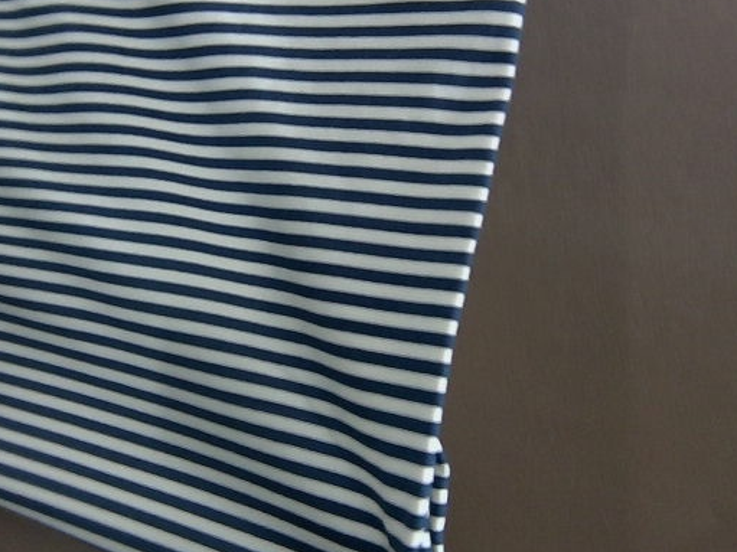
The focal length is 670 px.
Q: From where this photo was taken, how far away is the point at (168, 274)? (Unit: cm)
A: 20.0
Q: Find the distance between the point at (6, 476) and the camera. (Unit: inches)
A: 7.4
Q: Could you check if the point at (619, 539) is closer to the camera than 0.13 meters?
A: No.
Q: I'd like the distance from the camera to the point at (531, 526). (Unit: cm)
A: 18.9
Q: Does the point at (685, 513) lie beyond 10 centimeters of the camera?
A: Yes.
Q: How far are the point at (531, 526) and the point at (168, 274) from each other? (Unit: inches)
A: 5.0
